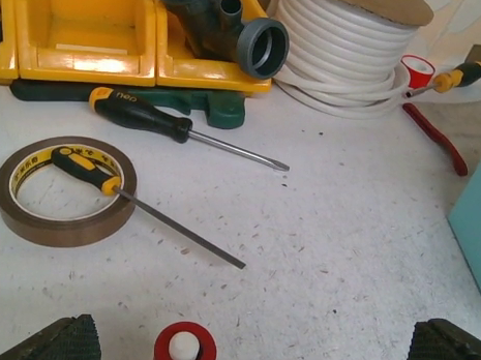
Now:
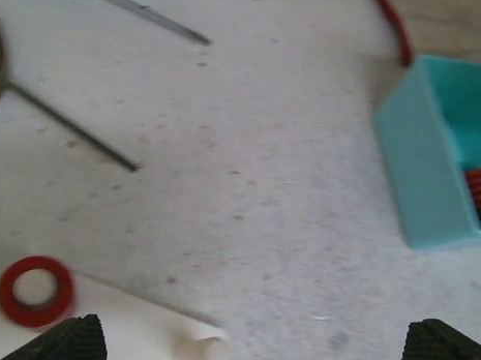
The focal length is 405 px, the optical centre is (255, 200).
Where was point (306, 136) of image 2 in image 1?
[384, 238]
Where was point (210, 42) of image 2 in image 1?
[288, 168]
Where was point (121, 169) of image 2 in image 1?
[226, 271]
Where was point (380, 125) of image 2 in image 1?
[450, 225]
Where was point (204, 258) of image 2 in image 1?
[308, 349]
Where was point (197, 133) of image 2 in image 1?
[287, 240]
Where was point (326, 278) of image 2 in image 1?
out of view
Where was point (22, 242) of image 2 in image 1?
[147, 334]
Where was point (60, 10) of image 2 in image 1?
[171, 153]
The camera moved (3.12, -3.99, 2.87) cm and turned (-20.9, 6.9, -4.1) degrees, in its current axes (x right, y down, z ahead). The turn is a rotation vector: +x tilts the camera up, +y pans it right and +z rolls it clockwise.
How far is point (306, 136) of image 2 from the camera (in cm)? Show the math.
Match in image 1: (384, 238)
Lens distortion: small
With the camera's turn undone = (384, 238) rotated by (20.9, -6.9, 4.1) degrees = (337, 96)
Parallax in y = 96 - 136 = -40 px
Pixels from centre = 96 - 200 = -104 px
Depth = (focal length · move down - pixels from centre · move ahead) / parallax = (405 · (-3.99) - (-104) · 2.87) / (-40) = (-1615.95 - (-298.48)) / (-40) = -1317.47 / (-40) = 32.9 cm
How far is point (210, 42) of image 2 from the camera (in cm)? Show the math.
Match in image 1: (288, 168)
Lens distortion: small
With the camera's turn undone = (288, 168) rotated by (20.9, -6.9, 4.1) degrees = (248, 9)
Parallax in x = 248 - 210 = 38 px
Pixels from centre = 248 - 255 = -7 px
Depth = (focal length · move right - pixels from centre · move ahead) / parallax = (405 · 3.12 - (-7) · 2.87) / 38 = (1263.6 - (-20.09)) / 38 = 1283.69 / 38 = 33.8 cm
